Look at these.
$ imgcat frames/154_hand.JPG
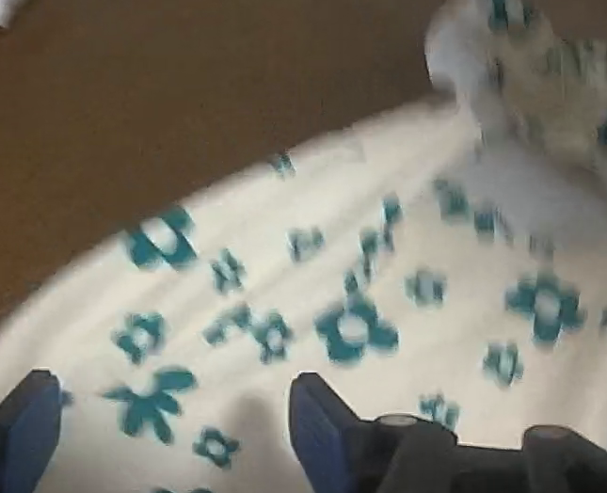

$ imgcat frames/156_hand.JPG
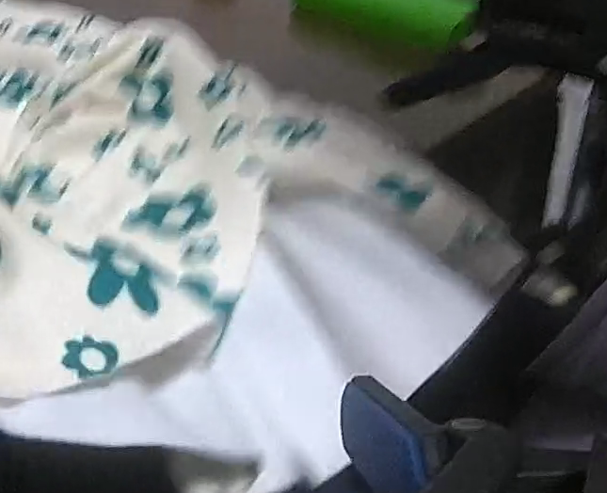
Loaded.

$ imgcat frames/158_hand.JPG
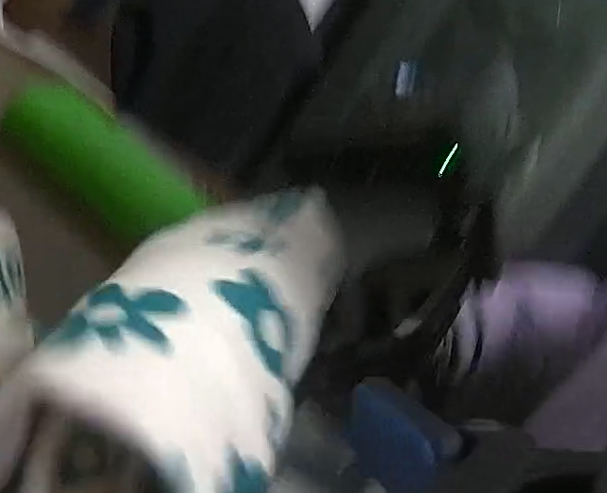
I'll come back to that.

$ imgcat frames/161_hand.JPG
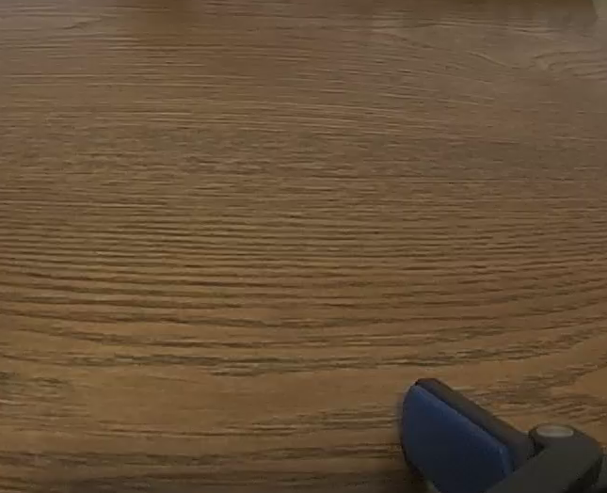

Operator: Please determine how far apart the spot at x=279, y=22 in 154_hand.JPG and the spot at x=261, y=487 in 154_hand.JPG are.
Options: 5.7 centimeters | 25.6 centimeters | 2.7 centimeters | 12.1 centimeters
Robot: 25.6 centimeters
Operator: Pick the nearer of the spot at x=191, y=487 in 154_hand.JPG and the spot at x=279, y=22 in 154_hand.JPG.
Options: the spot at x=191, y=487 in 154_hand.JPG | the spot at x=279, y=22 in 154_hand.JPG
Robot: the spot at x=191, y=487 in 154_hand.JPG
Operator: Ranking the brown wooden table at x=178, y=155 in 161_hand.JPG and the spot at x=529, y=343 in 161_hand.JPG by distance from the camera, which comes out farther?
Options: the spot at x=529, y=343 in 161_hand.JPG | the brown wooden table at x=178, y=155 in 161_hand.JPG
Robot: the brown wooden table at x=178, y=155 in 161_hand.JPG
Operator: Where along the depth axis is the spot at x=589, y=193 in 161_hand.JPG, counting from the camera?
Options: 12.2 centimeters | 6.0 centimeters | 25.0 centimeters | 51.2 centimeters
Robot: 25.0 centimeters
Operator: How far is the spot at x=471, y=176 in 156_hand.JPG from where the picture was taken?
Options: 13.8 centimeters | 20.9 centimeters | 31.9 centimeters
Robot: 31.9 centimeters
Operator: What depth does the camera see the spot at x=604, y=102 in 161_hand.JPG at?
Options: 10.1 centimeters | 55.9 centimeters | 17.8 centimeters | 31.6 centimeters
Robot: 31.6 centimeters
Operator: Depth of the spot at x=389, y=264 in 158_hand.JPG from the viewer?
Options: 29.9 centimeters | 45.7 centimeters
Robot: 29.9 centimeters
